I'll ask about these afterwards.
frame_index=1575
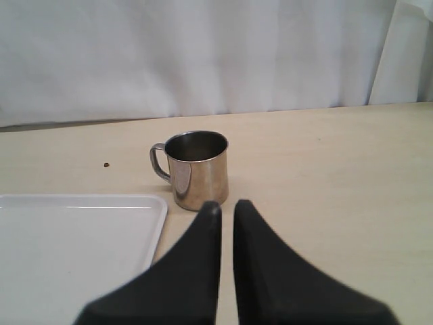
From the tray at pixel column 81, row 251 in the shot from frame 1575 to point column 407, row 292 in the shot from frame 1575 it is 339 mm.
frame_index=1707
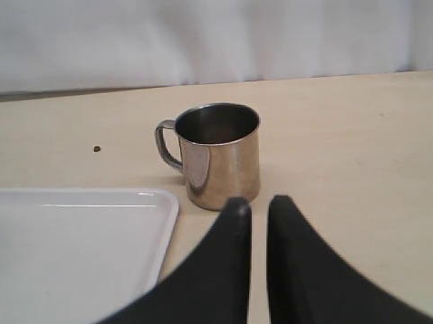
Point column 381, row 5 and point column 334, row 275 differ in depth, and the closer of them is point column 334, row 275.
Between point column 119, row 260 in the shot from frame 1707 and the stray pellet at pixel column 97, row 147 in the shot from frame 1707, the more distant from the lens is the stray pellet at pixel column 97, row 147 in the shot from frame 1707.
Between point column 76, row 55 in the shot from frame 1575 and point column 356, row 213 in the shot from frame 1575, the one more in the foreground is point column 356, row 213 in the shot from frame 1575.
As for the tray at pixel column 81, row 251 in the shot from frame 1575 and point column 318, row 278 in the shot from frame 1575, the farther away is the tray at pixel column 81, row 251 in the shot from frame 1575.
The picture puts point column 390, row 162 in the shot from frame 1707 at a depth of 483 mm.
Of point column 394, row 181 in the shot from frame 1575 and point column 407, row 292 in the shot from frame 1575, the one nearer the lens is point column 407, row 292 in the shot from frame 1575.
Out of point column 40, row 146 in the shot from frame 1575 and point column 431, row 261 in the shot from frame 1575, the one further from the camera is point column 40, row 146 in the shot from frame 1575.
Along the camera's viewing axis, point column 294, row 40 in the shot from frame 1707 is 651 mm out.
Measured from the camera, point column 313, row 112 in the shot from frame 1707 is 594 mm away.
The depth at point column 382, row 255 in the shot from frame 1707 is 372 mm.
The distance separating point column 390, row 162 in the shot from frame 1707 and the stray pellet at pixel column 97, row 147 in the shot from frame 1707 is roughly 347 mm.
